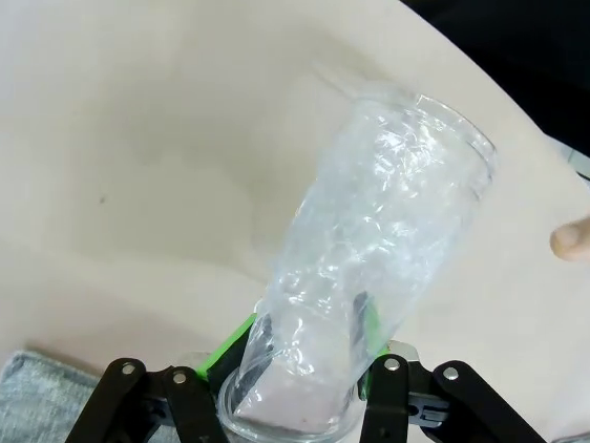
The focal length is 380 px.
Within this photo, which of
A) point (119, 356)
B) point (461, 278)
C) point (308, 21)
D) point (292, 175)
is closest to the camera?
point (308, 21)

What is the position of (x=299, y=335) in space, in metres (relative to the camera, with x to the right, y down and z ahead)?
(0.002, 0.036, 0.117)

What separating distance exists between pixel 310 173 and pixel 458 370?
10.8 centimetres

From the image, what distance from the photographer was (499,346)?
0.267 metres

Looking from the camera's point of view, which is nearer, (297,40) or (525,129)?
(297,40)

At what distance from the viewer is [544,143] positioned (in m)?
0.193

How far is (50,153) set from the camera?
147 mm

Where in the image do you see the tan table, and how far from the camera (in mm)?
[104,122], 147 mm

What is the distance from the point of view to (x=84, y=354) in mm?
197

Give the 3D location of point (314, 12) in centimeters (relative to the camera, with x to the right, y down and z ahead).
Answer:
(0.9, -8.8, 14.4)

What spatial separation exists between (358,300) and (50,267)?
15.7 cm

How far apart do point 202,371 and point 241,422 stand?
2.5cm

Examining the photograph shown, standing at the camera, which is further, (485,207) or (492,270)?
(492,270)

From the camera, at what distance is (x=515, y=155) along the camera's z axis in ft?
0.633

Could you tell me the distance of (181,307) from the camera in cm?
19.4

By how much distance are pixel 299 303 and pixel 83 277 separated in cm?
12.6

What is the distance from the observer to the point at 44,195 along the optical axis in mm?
155

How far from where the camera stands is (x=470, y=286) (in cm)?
22.8
